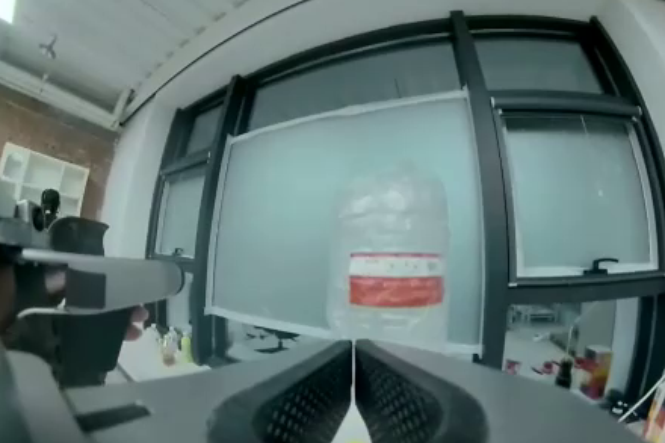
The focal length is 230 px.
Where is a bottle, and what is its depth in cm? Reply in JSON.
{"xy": [393, 250], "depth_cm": 39.6}
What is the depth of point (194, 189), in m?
1.60
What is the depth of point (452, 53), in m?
1.06
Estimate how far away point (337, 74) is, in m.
1.33
